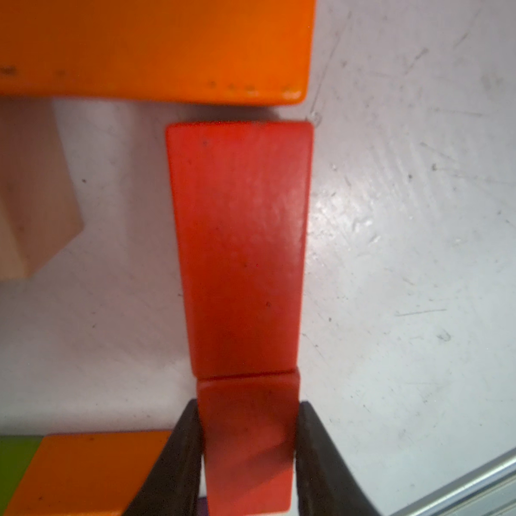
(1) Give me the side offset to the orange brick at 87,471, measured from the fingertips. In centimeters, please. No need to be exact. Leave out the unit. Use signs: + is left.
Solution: 6
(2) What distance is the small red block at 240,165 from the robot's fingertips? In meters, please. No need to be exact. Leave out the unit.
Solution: 0.08
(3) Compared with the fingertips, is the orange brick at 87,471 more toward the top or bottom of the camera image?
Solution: bottom
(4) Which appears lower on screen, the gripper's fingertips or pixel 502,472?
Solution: pixel 502,472
